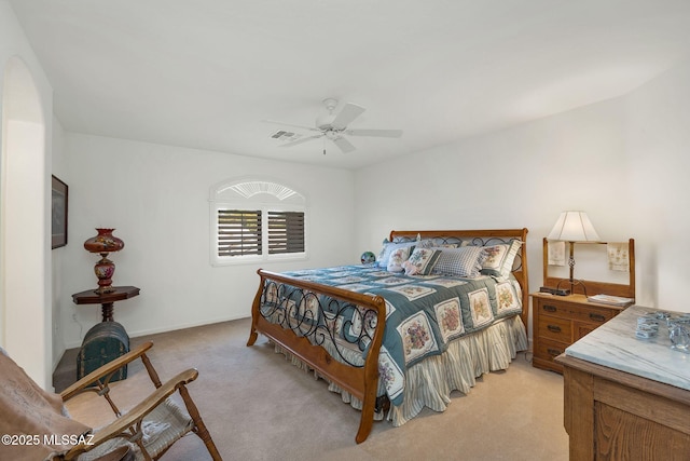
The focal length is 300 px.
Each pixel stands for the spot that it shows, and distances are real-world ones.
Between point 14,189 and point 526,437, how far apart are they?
13.0ft

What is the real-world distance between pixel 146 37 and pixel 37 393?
6.78 ft

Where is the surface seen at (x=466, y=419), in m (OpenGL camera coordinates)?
(0.89, -1.39, -2.24)

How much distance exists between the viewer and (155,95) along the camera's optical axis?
110 inches

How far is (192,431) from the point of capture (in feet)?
5.25

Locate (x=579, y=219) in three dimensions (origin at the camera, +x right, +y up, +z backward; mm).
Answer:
(2265, 104, -2945)

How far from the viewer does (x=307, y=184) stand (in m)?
5.67

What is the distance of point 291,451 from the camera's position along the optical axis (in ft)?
6.43

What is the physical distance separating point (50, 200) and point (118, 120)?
144 cm

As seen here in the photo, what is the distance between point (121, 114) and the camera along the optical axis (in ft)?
10.6

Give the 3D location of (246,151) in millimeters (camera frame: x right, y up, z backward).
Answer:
(-1526, 1218, -4719)

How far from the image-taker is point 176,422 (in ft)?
5.39

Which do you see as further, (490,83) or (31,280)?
(490,83)

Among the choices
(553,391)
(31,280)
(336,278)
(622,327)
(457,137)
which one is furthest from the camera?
(457,137)

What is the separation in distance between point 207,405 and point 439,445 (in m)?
1.81

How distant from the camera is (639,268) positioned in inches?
108

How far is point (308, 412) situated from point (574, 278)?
2.96 m

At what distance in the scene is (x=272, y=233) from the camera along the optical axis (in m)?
5.29

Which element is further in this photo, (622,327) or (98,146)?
(98,146)

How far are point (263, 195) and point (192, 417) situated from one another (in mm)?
3993

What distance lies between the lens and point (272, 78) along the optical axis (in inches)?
98.1

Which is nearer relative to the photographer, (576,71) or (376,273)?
(576,71)

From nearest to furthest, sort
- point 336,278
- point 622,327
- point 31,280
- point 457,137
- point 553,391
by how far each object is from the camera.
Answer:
point 622,327
point 31,280
point 553,391
point 336,278
point 457,137
